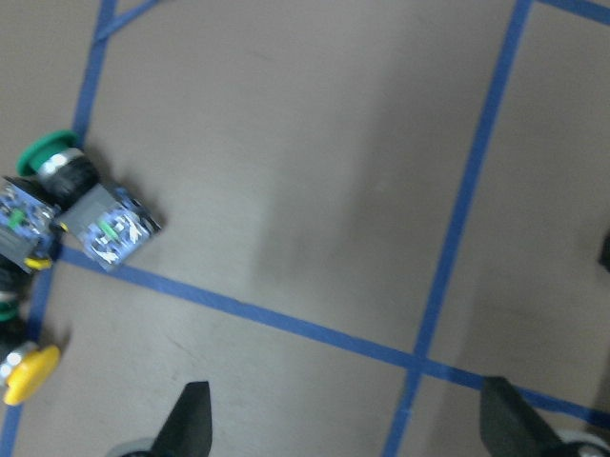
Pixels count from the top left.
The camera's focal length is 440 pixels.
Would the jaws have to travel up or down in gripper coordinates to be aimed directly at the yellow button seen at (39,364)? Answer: Down.
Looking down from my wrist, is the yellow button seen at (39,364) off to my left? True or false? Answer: True.
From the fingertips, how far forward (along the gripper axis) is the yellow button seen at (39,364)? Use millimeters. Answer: Approximately 94 millimeters.
